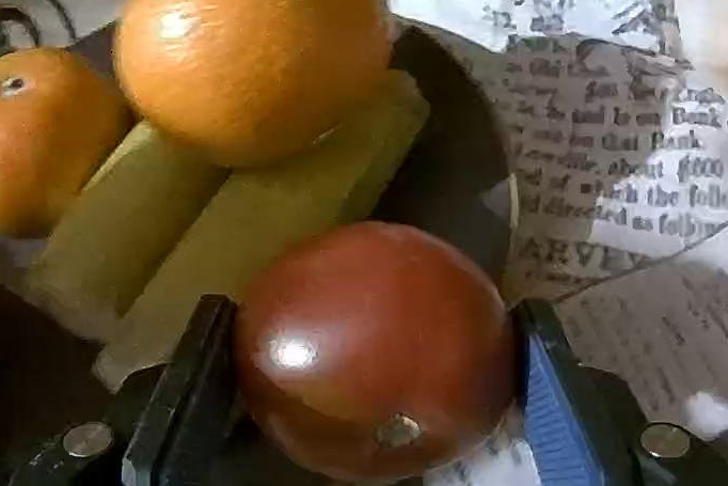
> Would moving the gripper rightward in the image take it from the tomato near (x=374, y=345) toward the top orange near (x=255, y=36)?
no
> Should I tell a person facing the camera to turn to their left from the tomato near (x=374, y=345) to find the top orange near (x=255, y=36)?
no
